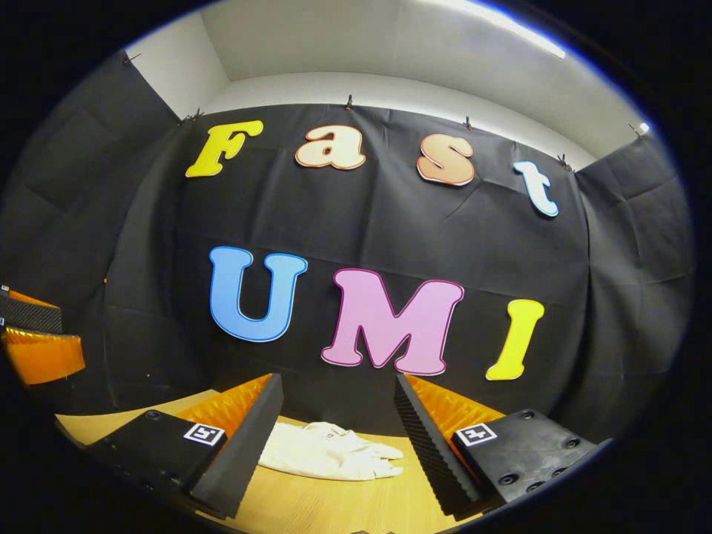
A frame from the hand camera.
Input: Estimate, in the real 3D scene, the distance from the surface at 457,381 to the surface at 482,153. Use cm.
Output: That's roughly 92.0 centimetres.
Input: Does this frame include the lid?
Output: No.
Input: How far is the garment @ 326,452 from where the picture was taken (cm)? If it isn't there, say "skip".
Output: 47.0 centimetres or so.
